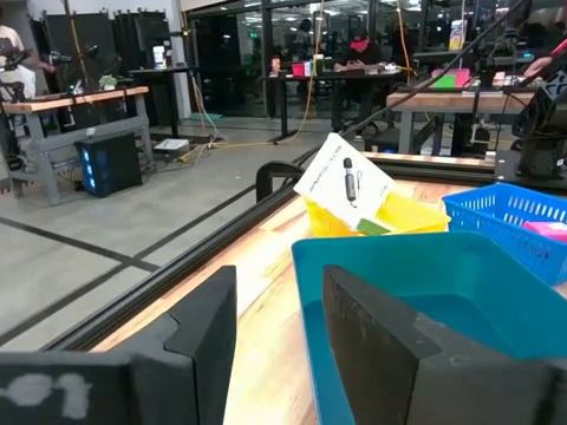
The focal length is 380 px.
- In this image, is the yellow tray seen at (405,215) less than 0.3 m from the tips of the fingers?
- No.
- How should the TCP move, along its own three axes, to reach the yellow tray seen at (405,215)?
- Right: 0.190 m, down: 0.111 m, forward: 0.365 m.
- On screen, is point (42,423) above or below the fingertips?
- Below.
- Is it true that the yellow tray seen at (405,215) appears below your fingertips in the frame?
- No.
